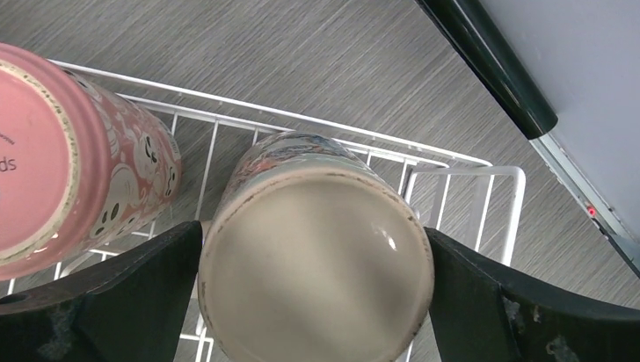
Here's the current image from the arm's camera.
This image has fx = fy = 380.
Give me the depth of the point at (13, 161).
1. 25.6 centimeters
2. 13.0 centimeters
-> 2
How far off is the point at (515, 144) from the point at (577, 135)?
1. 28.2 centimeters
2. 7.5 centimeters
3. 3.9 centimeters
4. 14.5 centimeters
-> 2
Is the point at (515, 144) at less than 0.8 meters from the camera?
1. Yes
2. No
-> 1
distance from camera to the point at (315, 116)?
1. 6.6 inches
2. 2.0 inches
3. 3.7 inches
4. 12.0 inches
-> 4
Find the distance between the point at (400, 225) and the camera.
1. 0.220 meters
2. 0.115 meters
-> 2
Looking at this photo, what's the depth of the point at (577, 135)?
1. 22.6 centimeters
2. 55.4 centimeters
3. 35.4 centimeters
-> 3
